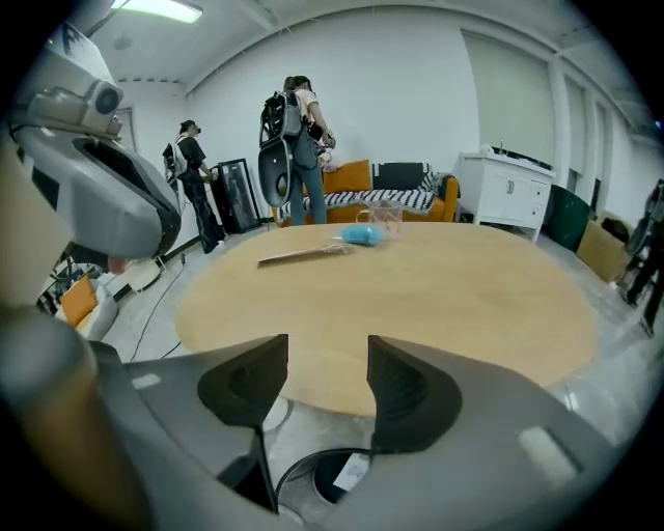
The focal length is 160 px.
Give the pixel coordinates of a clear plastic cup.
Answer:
[383,218]

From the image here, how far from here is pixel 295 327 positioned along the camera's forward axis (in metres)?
0.209

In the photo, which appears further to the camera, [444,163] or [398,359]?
[444,163]

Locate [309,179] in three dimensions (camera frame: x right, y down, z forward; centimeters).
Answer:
(-14.6, -62.5, 110.6)

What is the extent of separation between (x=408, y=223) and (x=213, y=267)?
2.013ft

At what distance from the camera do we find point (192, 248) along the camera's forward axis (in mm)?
2083

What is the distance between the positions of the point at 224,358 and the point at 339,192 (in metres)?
1.675

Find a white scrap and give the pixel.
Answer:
(353, 470)

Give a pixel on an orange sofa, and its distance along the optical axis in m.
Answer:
[449,201], 1.000 m

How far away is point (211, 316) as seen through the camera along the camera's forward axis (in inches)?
9.36

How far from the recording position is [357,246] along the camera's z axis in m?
0.383

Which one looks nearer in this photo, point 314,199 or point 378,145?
point 314,199

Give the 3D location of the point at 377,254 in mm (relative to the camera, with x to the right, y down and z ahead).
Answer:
(106, -18, 340)

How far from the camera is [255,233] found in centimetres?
206.6

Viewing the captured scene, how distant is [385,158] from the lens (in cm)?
149.0

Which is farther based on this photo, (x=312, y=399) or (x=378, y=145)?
(x=378, y=145)

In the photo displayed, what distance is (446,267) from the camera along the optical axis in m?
0.268

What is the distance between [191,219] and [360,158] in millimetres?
2780

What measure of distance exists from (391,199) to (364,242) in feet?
3.261

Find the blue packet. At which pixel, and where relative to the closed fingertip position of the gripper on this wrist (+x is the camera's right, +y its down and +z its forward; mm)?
(361, 234), offset (84, -119, 259)

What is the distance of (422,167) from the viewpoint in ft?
4.506

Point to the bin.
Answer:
(312, 478)
